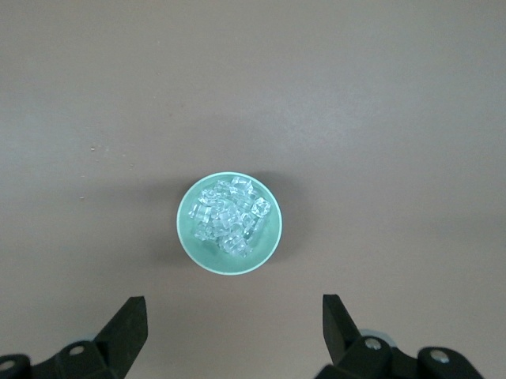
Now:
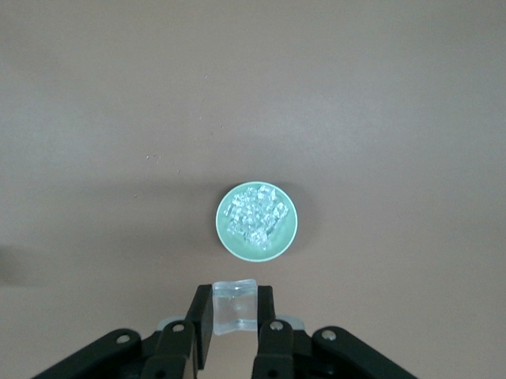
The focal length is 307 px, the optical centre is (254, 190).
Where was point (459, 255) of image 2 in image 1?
[490, 254]
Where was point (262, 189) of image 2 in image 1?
[236, 181]
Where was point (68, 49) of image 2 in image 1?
out of view
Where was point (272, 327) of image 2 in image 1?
on the gripper
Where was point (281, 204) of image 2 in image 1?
[261, 200]
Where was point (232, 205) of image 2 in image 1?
[198, 204]
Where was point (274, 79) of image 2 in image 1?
[245, 40]
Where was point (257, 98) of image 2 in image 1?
[224, 66]
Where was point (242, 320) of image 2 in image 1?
out of view
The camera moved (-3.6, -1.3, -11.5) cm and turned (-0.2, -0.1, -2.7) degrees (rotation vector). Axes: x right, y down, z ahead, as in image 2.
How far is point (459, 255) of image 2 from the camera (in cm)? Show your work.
In image 1: (490, 254)
Lens distortion: small
Corrected for the turn = (490, 254) rotated by (0.2, 0.1, 2.7) degrees = (487, 264)
Disparity in x = 487 - 459 = 28 px
Pixels from centre = 487 - 254 = 233 px
Depth = (focal length · move right - pixels from centre · move ahead) / disparity = (307 · (-3.6) - 233 · (-11.5)) / 28 = (-1105.2 - (-2679.5)) / 28 = 1574.3 / 28 = 56.2 cm
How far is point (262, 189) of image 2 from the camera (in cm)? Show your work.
In image 1: (236, 181)
Lens distortion: small
Corrected for the turn = (236, 181) rotated by (0.2, 0.1, 2.7) degrees = (237, 179)
Disparity in x = 237 - 262 = -25 px
Pixels from centre = 237 - 254 = -17 px
Depth = (focal length · move right - pixels from centre · move ahead) / disparity = (307 · (-3.6) - (-17) · (-11.5)) / (-25) = (-1105.2 - 195.5) / (-25) = -1300.7 / (-25) = 52.0 cm
